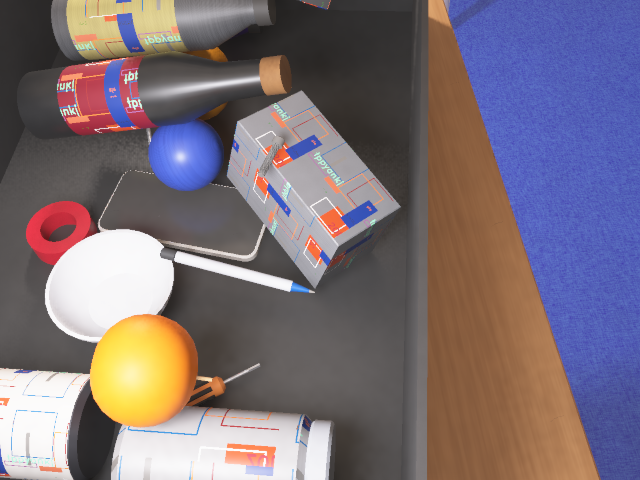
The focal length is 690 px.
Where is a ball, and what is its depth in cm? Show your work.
Location: (186, 155)
Endpoints: (150, 164), (223, 147)
Apparent span = sqrt((223 - 150)**2 + (164 - 147)**2) = 75 px
Real span ~ 6.5 cm
Distance = focal length * real span / apparent span = 690 * 6.5 / 75 = 59.8 cm
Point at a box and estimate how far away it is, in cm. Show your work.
Location: (310, 188)
Endpoints: (253, 114), (364, 255)
Apparent span = sqrt((364 - 253)**2 + (255 - 114)**2) = 179 px
Real span ~ 14.7 cm
Distance = focal length * real span / apparent span = 690 * 14.7 / 179 = 56.7 cm
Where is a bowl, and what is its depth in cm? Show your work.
Location: (108, 283)
Endpoints: (47, 309), (163, 259)
Apparent span = sqrt((163 - 47)**2 + (309 - 259)**2) = 126 px
Real span ~ 9.9 cm
Distance = focal length * real span / apparent span = 690 * 9.9 / 126 = 54.2 cm
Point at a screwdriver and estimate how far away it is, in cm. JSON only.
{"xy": [213, 388], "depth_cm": 52.1}
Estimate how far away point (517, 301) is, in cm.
56.9
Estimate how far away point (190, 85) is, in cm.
54.9
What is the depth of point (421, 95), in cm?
46.9
